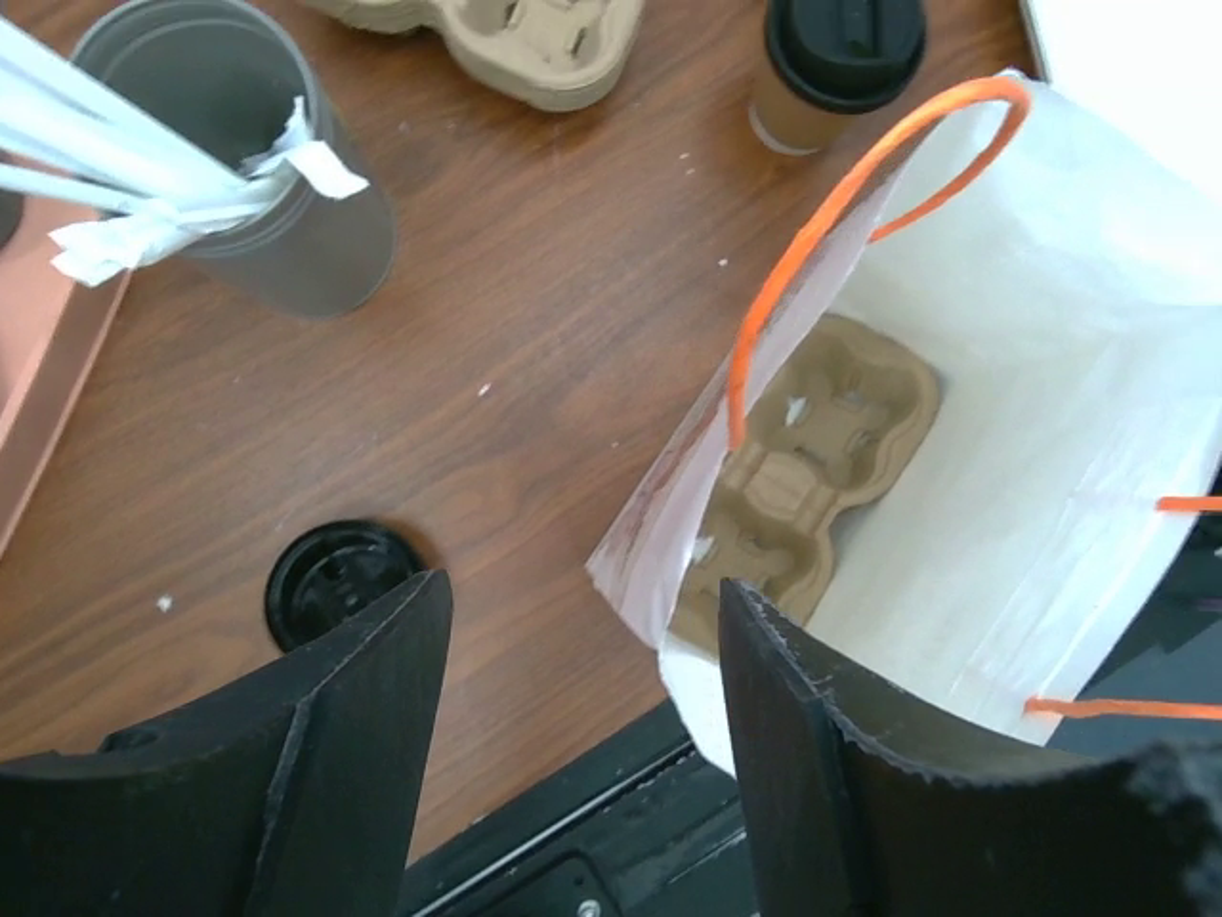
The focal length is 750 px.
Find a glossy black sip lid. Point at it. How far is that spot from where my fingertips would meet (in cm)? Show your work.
Where the fingertips would meet: pixel (582, 587), depth ≈ 14.8 cm
Glossy black sip lid: pixel (846, 56), depth ≈ 38.2 cm
Forward = object depth - fingertip depth = 38.2 - 14.8 = 23.4 cm
Right of the fingertips ≈ 12.4 cm
Down from the fingertips ≈ -23.6 cm
Straight-line distance = √(forward² + right² + down²) = √(23.4² + 12.4² + (-23.6)²) = 35.5 cm
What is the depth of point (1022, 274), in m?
0.293
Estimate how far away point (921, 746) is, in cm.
7.3
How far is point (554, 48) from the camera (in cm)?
45.0
